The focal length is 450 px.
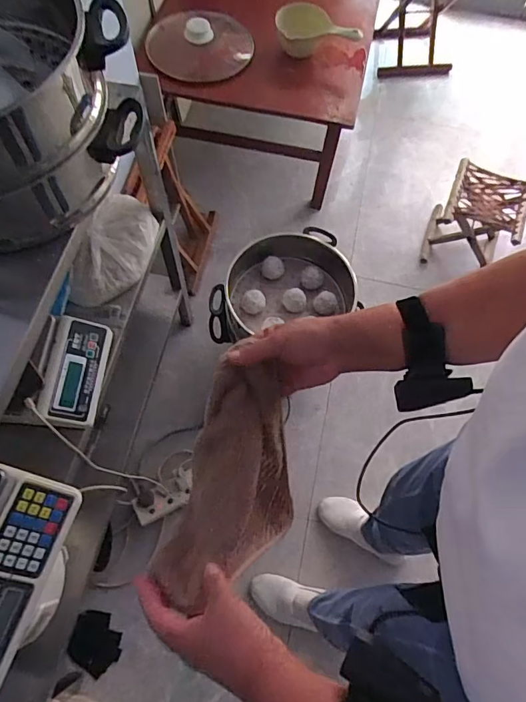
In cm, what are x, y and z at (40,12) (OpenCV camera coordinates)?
(-29.1, -44.2, 59.2)

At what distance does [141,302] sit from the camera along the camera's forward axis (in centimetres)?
130.4

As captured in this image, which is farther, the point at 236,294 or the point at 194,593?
the point at 236,294

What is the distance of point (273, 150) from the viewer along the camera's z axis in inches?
59.87

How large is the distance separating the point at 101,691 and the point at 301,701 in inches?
39.31

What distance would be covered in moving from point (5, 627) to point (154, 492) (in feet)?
1.948

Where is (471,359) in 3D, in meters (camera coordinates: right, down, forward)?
(0.203, 0.009, 0.441)

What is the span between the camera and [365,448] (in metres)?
1.332

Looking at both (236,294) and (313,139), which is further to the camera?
(313,139)

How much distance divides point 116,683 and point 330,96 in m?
1.663

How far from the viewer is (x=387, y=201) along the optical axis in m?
1.806

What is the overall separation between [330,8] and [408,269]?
909mm

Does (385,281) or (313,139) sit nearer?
(313,139)

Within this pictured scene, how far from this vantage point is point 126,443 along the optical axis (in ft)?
4.263

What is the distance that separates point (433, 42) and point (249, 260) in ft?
5.269

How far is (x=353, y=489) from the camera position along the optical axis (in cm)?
130.3

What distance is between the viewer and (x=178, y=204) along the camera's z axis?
143.9 cm

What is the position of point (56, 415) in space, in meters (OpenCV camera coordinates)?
(-0.347, 0.109, 0.761)

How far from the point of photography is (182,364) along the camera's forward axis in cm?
141.2

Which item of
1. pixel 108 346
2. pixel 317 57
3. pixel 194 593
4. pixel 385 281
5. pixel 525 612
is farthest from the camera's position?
pixel 385 281

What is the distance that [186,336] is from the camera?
147.2 cm

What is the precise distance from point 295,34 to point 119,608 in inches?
65.29

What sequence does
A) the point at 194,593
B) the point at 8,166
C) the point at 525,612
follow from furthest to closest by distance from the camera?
the point at 8,166 > the point at 194,593 > the point at 525,612
